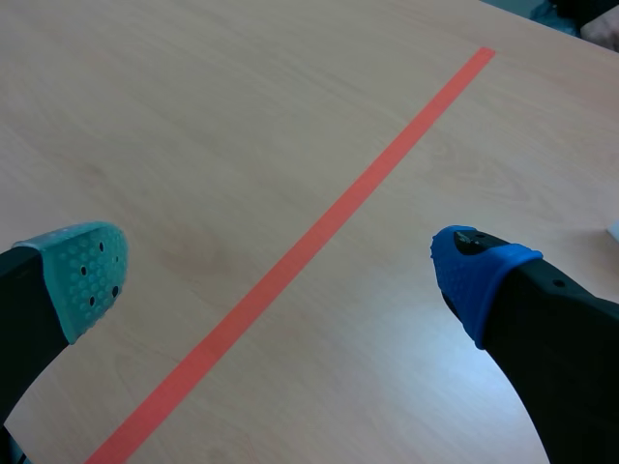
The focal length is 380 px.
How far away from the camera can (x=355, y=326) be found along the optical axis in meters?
0.296

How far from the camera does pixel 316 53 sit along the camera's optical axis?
0.465m

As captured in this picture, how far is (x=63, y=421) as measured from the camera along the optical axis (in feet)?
0.855

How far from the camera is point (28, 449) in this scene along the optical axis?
9.94 inches

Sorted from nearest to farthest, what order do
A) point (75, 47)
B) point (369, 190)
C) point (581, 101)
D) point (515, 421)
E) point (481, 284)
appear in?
point (481, 284), point (515, 421), point (369, 190), point (581, 101), point (75, 47)

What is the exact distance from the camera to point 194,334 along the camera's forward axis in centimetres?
29.1

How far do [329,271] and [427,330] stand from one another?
9.1 cm

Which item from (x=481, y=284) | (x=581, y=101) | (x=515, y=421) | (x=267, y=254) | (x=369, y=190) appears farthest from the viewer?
(x=581, y=101)

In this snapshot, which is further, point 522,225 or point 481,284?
point 522,225

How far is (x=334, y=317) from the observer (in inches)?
11.78

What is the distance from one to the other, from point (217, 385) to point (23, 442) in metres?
0.133

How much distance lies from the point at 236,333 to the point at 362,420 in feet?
0.365

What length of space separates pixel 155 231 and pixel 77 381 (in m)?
0.130

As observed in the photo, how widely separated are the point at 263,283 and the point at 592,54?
499 millimetres

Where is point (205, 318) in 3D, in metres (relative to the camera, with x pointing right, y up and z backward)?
(-0.087, -0.070, -0.298)

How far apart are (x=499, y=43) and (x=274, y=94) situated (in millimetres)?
300

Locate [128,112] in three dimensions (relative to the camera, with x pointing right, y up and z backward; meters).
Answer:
(-0.207, 0.130, -0.414)

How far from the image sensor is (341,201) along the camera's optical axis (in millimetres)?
355

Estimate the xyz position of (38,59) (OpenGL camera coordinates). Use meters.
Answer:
(-0.345, 0.212, -0.464)

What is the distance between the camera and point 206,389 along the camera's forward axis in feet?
0.890

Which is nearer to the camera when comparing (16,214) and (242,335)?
(242,335)

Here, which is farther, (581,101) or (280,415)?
(581,101)

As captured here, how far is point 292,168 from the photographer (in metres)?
0.374
